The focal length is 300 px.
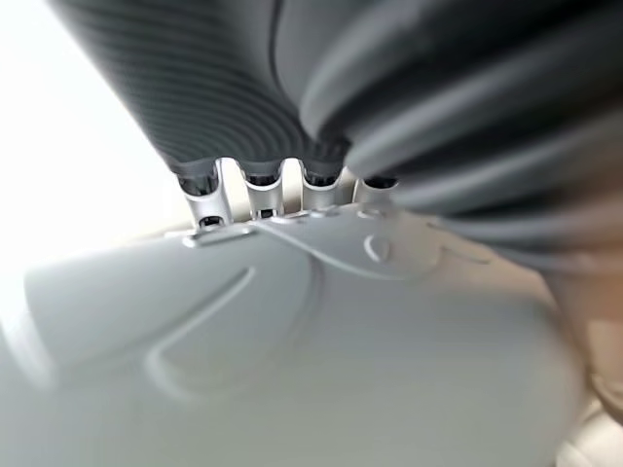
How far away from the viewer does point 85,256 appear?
0.08 meters

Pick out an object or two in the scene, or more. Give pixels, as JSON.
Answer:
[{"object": "pale dish", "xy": [292, 360]}]

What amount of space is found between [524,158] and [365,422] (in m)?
0.06

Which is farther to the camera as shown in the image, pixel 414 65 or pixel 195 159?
pixel 195 159

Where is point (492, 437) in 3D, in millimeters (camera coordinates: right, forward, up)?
(38, 67, -41)

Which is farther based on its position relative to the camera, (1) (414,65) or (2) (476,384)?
(2) (476,384)

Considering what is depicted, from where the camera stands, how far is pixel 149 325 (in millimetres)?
66

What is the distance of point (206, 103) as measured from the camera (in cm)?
6.3

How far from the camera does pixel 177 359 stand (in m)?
0.06

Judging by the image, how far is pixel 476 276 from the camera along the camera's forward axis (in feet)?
0.28

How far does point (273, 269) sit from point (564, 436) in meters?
0.08

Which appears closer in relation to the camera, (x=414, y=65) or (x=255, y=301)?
(x=414, y=65)

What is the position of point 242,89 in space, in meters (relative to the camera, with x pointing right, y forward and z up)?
(-0.015, 0.063, 0.033)

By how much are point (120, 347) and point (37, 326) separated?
1.7cm

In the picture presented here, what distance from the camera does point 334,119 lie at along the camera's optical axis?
63mm

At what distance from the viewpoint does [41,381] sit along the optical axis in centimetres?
5.5

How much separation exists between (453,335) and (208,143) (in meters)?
0.08

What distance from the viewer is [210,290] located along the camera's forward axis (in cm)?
7.0
